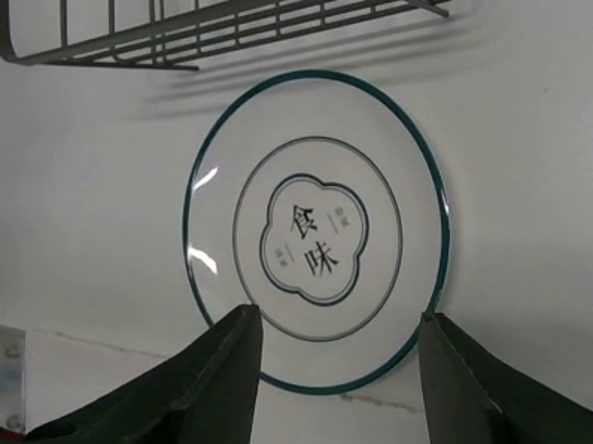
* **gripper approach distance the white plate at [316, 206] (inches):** 6
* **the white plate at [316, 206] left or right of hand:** left
